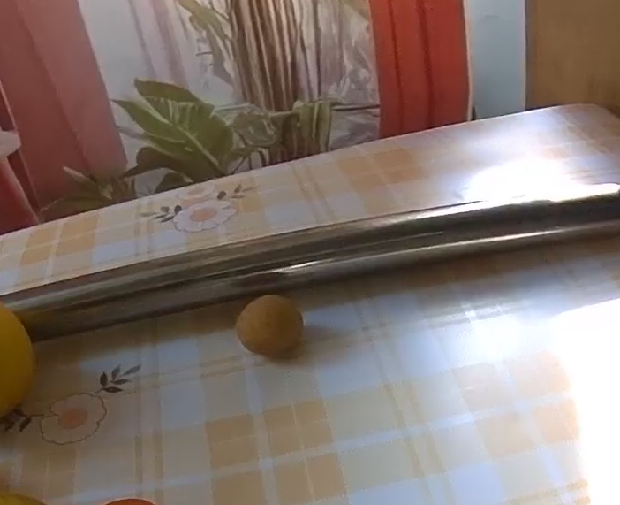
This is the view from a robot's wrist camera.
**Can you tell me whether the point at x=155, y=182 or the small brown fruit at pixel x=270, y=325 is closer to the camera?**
The small brown fruit at pixel x=270, y=325

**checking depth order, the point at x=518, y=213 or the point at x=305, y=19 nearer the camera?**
The point at x=518, y=213

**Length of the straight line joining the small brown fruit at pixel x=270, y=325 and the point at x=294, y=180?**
16.3 centimetres

